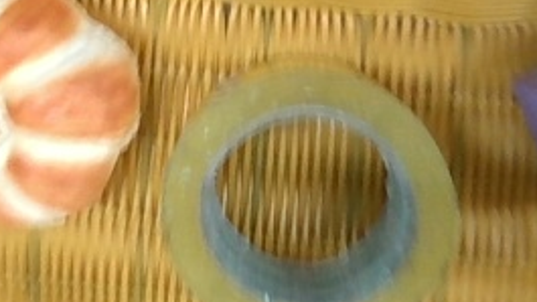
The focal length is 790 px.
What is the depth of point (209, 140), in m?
0.295
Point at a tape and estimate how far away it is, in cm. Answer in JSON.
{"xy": [335, 300], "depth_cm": 31.0}
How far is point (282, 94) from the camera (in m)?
0.292
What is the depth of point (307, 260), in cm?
34.9
